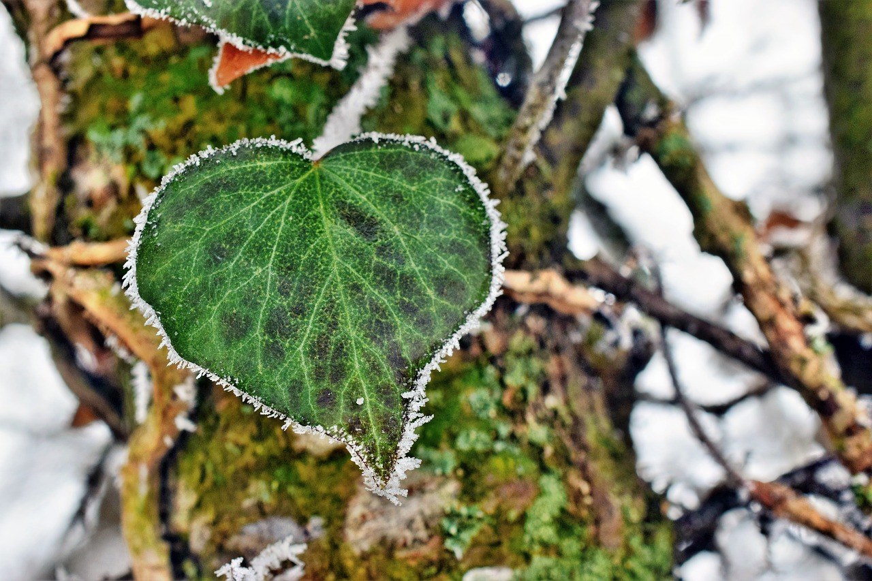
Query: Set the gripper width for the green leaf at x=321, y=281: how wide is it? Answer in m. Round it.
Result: 0.06 m
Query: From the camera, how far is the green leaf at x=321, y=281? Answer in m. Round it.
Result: 0.11 m
